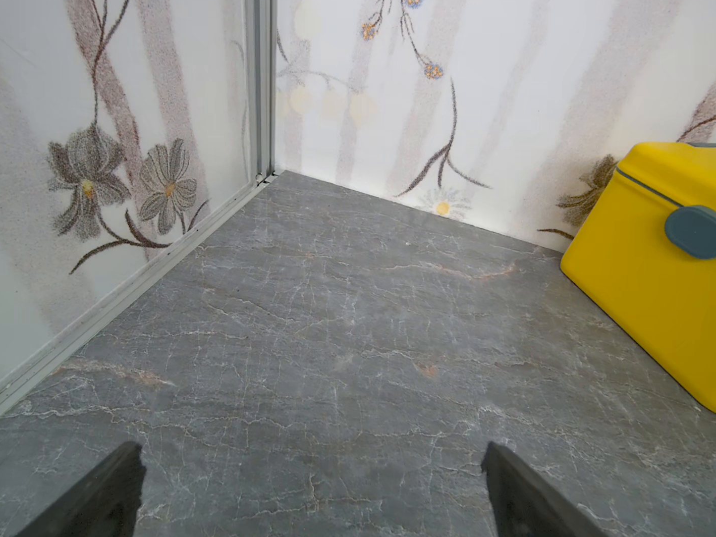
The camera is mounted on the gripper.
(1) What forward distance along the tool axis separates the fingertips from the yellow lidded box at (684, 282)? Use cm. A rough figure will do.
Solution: Looks like 20 centimetres.
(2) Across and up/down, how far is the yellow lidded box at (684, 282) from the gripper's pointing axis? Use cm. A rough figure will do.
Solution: It's 33 centimetres right and 6 centimetres down.
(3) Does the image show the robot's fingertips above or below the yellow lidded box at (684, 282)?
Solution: In the image, the robot's fingertips are below the yellow lidded box at (684, 282).
